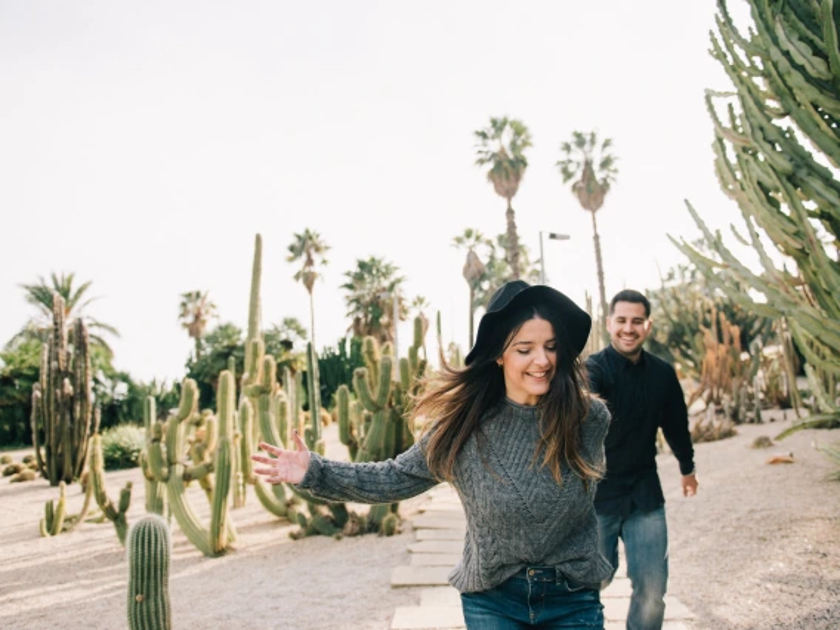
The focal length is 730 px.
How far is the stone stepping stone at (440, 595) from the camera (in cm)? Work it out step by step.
Edge pixels: (420, 596), (460, 596)
True size ≈ 29.5 cm
Apparent size = 460 - 420 = 40 px
Depth = focal length · true size / apparent size = 730 · 29.5 / 40 = 538.4 cm
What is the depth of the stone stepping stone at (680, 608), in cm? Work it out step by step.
Edge pixels: (664, 615), (695, 615)
True size ≈ 20.1 cm
Apparent size = 695 - 664 = 31 px
Depth = focal length · true size / apparent size = 730 · 20.1 / 31 = 473.3 cm
